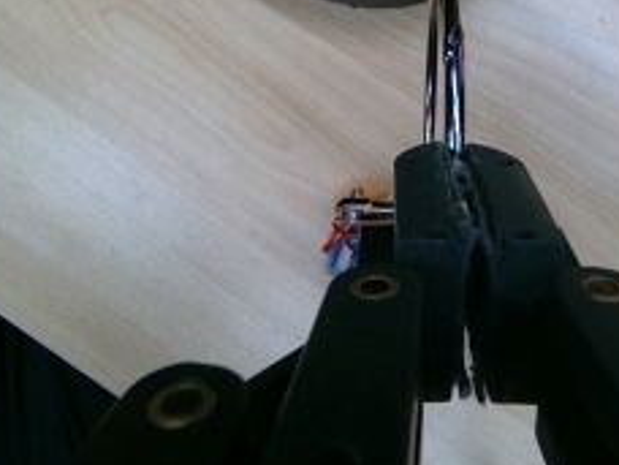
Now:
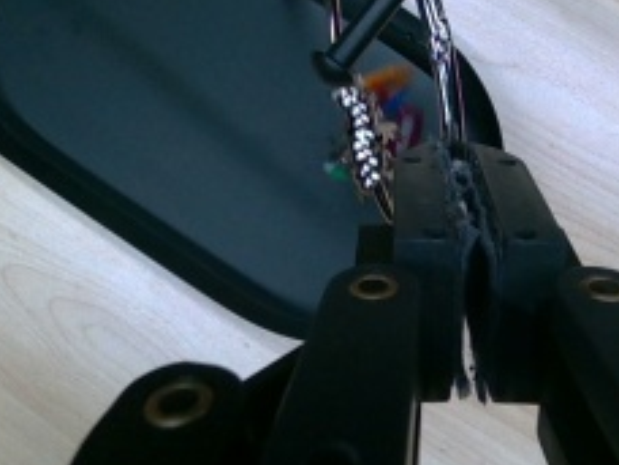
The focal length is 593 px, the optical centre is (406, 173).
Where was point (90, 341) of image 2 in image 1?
[110, 25]
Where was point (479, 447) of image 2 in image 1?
[533, 132]
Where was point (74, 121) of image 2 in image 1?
out of view
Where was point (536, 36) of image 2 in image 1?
out of view
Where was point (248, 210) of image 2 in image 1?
out of view
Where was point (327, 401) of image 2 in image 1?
on the gripper
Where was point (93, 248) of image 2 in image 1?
out of view
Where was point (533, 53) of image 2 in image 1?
out of view
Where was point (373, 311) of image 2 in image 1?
on the gripper
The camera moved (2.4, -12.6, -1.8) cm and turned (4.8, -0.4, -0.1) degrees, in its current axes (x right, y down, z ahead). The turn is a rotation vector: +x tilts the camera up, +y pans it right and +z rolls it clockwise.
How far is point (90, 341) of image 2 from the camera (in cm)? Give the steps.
In image 1: (110, 25)
Lens distortion: small
Corrected for the turn = (110, 25) rotated by (-4.8, 0.4, 0.1) degrees = (120, 77)
Parallax in y = 77 − 341 = -264 px
Pixels from centre = 77 − 173 = -96 px
Depth = (focal length × move down − pixels from centre × move ahead) ÷ parallax = (593 × (-12.6) − (-96) × (-1.8)) ÷ (-264) = (-7471.8 − 172.8) ÷ (-264) = -7644.6 ÷ (-264) = 29.0 cm
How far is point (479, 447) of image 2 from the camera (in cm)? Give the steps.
In image 1: (533, 132)
Lens distortion: small
Corrected for the turn = (533, 132) rotated by (-4.8, 0.4, 0.1) degrees = (537, 182)
Parallax in y = 182 − 447 = -265 px
Pixels from centre = 182 − 173 = 9 px
Depth = (focal length × move down − pixels from centre × move ahead) ÷ parallax = (593 × (-12.6) − 9 × (-1.8)) ÷ (-265) = (-7471.8 − (-16.2)) ÷ (-265) = -7455.6 ÷ (-265) = 28.1 cm
